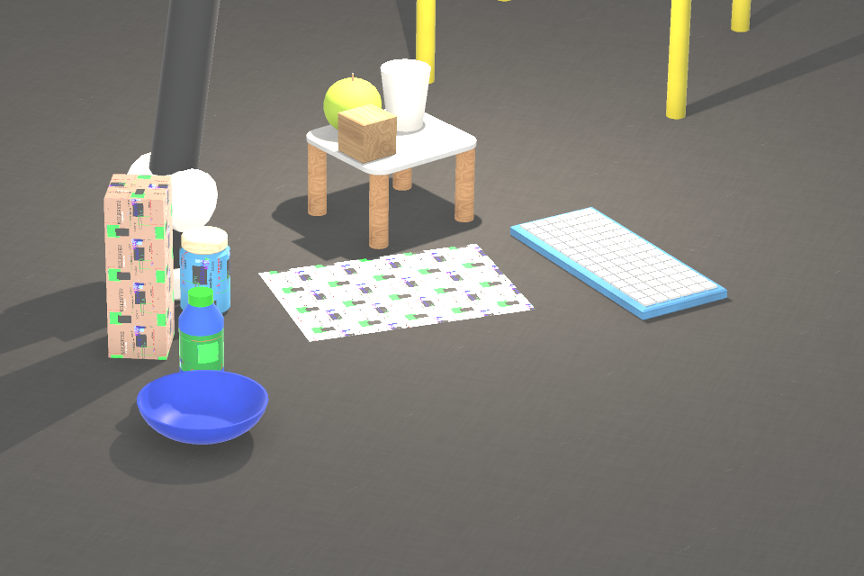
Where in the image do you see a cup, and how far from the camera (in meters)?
(406,91), 4.269 meters

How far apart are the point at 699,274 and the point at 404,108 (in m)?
0.457

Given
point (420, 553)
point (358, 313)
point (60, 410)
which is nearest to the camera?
point (420, 553)

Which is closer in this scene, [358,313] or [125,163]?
[358,313]

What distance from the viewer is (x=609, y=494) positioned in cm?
363.7

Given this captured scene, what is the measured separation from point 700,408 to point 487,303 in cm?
37.3

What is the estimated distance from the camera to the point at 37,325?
400.9 cm

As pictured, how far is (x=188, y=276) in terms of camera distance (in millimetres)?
4011

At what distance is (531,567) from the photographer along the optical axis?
11.439 ft

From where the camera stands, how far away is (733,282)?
415.5 cm

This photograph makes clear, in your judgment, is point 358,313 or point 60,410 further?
point 358,313

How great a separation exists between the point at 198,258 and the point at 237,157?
1.737ft

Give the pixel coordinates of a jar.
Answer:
[205,264]

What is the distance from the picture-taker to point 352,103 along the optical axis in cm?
424.8

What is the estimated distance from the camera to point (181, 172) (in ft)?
13.220

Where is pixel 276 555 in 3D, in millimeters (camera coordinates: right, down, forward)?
(-167, 288, 3501)

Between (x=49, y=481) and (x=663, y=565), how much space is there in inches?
27.42

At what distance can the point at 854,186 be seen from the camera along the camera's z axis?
4443 millimetres

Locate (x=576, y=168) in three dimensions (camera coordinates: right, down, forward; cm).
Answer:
(19.9, -16.4, 448.5)
